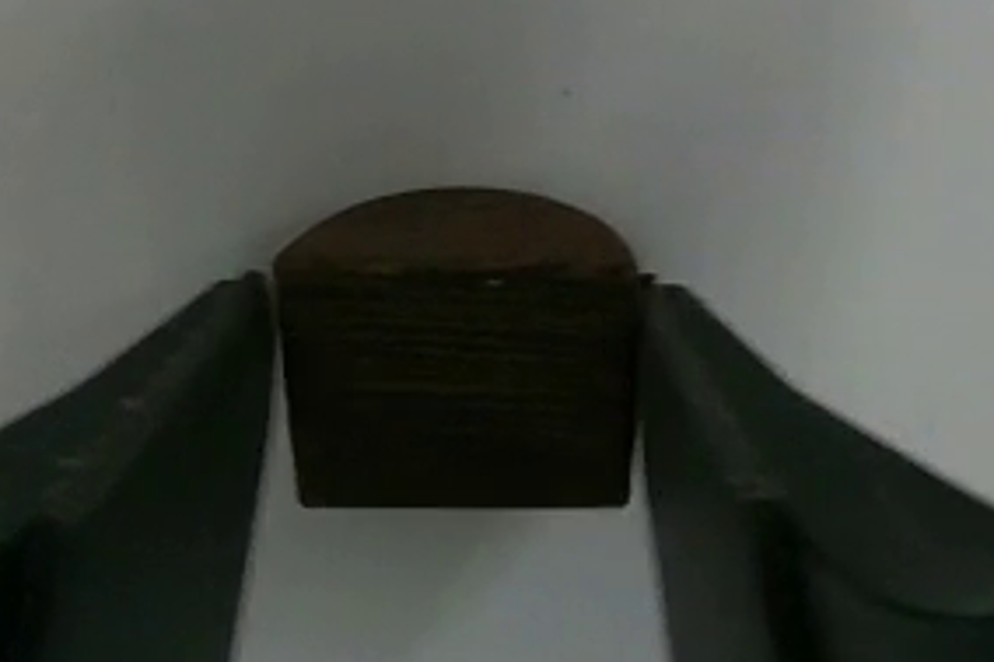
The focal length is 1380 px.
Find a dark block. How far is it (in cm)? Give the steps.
Location: (460, 316)
Edges: (458, 190), (458, 506)
Size in pixels = 506 - 190 = 316 px
Real size ≈ 3.3 cm
Distance from the camera = focal length * real size / size in pixels = 1380 * 3.3 / 316 = 14.4 cm
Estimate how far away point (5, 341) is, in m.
0.151
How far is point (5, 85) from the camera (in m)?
0.140
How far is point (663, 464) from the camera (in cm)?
12.5
